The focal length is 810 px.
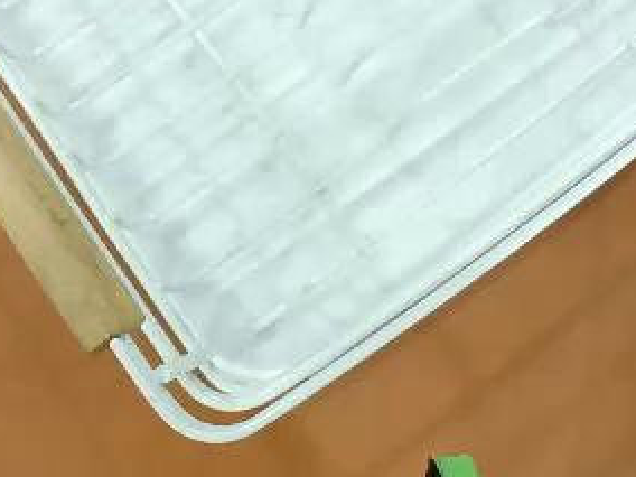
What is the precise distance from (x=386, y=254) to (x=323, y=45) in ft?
0.272

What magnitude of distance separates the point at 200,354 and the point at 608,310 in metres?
0.154

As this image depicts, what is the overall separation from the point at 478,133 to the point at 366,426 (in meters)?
0.117

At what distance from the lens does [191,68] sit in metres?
0.297

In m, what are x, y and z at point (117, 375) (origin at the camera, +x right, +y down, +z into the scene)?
(-0.073, 0.050, 0.289)

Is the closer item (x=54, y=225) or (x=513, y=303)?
(x=54, y=225)

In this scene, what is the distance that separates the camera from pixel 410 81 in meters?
0.307

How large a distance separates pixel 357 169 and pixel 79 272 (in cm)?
15.9

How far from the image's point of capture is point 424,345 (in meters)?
0.295

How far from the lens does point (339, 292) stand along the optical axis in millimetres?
294

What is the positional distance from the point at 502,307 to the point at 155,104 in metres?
0.150

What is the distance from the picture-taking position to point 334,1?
304mm

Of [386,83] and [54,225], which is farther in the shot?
[386,83]

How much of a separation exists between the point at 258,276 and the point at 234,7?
4.02 inches

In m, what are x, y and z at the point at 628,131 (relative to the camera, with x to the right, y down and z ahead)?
(0.120, -0.041, 0.297)

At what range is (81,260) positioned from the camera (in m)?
0.161

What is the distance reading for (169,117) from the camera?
0.969 feet

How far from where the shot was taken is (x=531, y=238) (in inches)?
11.21

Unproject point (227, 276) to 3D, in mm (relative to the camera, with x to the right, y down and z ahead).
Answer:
(-33, 14, 294)

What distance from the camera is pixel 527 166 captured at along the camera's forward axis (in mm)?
304

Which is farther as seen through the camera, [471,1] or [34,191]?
[471,1]
